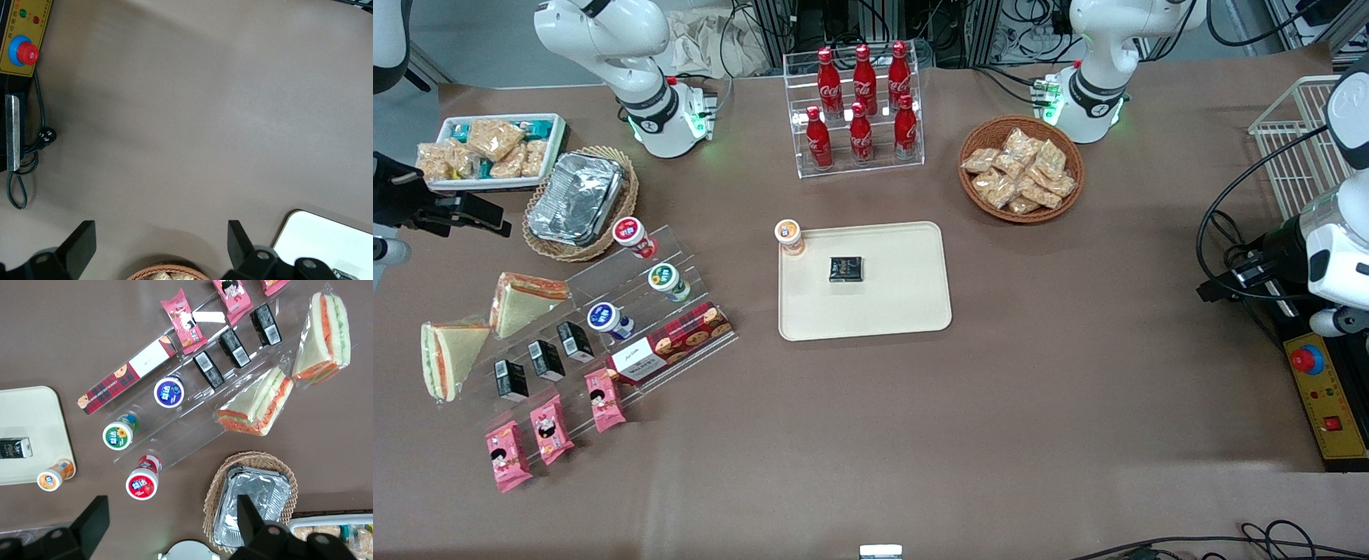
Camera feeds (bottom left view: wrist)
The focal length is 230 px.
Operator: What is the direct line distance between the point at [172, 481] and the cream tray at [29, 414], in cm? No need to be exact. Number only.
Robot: 43
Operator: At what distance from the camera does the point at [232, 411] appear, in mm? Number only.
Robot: 370
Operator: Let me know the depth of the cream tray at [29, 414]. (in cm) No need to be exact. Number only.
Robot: 59
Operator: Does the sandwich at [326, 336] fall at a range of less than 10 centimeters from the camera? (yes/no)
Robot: No.
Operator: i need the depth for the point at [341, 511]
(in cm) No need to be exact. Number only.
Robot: 66
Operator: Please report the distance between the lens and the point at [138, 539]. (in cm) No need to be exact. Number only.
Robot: 70
